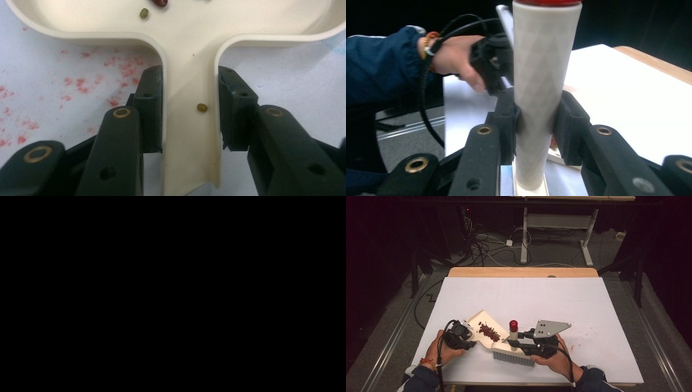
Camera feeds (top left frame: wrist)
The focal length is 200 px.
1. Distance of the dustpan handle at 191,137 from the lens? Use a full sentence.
The distance from the camera to the dustpan handle at 191,137 is 9.9 centimeters.
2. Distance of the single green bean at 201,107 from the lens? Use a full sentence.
The distance from the camera to the single green bean at 201,107 is 9.8 centimeters.
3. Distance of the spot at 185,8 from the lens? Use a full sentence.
The distance from the camera to the spot at 185,8 is 10.4 centimeters.
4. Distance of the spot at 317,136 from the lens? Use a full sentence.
The distance from the camera to the spot at 317,136 is 11.1 centimeters.
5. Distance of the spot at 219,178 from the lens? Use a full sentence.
The distance from the camera to the spot at 219,178 is 9.6 centimeters.
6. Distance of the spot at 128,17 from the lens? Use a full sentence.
The distance from the camera to the spot at 128,17 is 10.4 centimeters.
